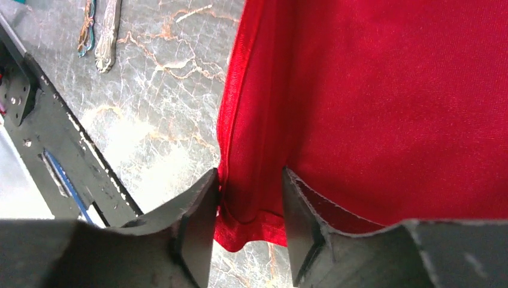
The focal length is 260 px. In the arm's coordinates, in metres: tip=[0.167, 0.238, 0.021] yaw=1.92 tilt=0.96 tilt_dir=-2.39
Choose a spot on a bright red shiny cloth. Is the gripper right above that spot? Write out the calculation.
Bright red shiny cloth: at (365, 102)
Where the gripper would land: (249, 174)
Offset right in the image ≈ 0.061 m
Offset up in the image ≈ 0.039 m
Image right, in the arm's axes = (cos(yaw), sin(yaw)) = (cos(1.92), sin(1.92)) = (-0.342, 0.940)
Image up, in the arm's axes = (-sin(yaw), cos(yaw)) = (-0.940, -0.342)
Move = offset right * image right + offset up * image up = 0.061 * (-0.342, 0.940) + 0.039 * (-0.940, -0.342) = (-0.058, 0.044) m
Goal = tip + move = (0.167, 0.238) + (-0.058, 0.044) = (0.109, 0.282) m
Length of the move = sqrt((-0.058)^2 + 0.044^2) = 0.073 m
Lined up (within 0.02 m)? 0.073 >= 0.02, so no
